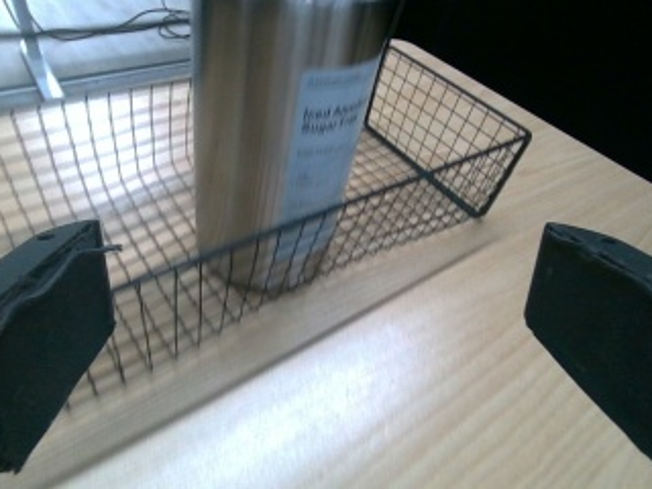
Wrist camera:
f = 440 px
Question: Tell me the distance between the spot at pixel 104,365 and the spot at pixel 157,359. In m, please. Answer in JSON.
Answer: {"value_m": 0.026}

Question: Which of the steel tumbler near 278,131 and the spot at pixel 579,168 is at the greater distance from the camera? Answer in JSON.
Answer: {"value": "spot at pixel 579,168"}

Question: i need the depth for the spot at pixel 157,359
In m, please. Answer in JSON.
Answer: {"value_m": 0.222}

Question: Compute the depth of the spot at pixel 131,386 in camera coordinates. In m, please. Answer in JSON.
Answer: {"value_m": 0.210}

Question: what is distance of the spot at pixel 243,384 to the camera
In m, please. Answer in JSON.
Answer: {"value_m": 0.222}

Question: Need depth of the spot at pixel 439,104 from the camera. In m, please. Answer in JSON.
Answer: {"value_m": 0.458}

Question: Please give distance of the spot at pixel 439,104 from the steel tumbler near 278,131. In m, please. Answer in JSON.
Answer: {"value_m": 0.316}

